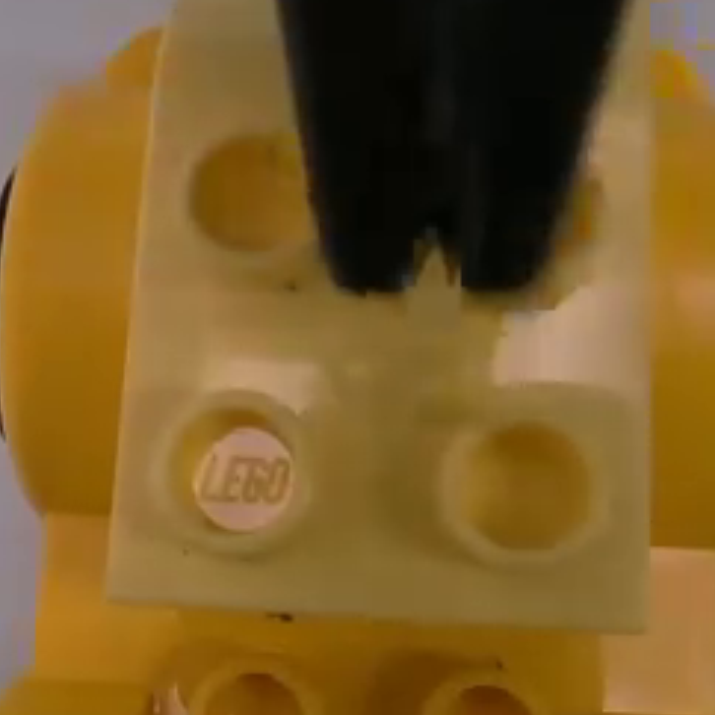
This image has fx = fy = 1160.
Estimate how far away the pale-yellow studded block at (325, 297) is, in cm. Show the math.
Actual size ~ 3.1 cm
Endpoints: (133, 284), (645, 321)
Size in the image = sqrt((645 - 133)**2 + (321 - 284)**2) = 513 px
Distance from the camera = focal length * actual size / size in the image = 1160 * 3.1 / 513 = 7.0 cm
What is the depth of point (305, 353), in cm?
6.9
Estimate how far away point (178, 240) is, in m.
0.071
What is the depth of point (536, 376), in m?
0.068
